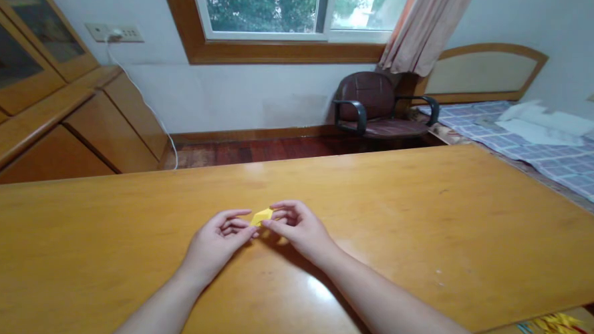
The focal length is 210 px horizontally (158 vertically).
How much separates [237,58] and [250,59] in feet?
0.27

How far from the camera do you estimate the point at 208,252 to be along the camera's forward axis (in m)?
0.26

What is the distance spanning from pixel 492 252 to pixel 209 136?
1887 mm

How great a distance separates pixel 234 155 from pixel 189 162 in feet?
1.13

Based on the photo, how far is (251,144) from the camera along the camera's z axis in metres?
1.76

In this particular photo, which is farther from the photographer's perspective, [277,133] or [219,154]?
[277,133]

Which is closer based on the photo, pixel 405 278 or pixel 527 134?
pixel 405 278

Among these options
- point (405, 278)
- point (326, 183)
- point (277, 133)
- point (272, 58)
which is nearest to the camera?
point (405, 278)

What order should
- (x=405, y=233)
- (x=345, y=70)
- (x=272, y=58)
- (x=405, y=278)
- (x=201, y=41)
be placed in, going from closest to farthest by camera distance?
(x=405, y=278), (x=405, y=233), (x=201, y=41), (x=272, y=58), (x=345, y=70)

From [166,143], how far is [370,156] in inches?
62.58

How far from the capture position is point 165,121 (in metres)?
1.62

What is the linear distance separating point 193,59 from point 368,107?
1.22 meters

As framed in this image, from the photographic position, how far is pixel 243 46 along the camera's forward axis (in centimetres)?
137.0

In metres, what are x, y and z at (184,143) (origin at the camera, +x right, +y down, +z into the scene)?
(-0.957, -0.263, 1.783)

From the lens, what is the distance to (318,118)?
1.86 m

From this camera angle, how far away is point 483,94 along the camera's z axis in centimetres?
181.3

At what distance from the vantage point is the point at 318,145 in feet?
6.55

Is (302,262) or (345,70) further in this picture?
(345,70)

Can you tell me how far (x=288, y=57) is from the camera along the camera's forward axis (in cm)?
146.8

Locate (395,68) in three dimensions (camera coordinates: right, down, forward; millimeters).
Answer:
(662, -873, 1545)

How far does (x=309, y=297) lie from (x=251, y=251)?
13.1 centimetres

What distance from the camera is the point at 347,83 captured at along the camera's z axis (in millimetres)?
1610

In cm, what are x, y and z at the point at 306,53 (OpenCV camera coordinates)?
(5.7, -97.3, 147.5)
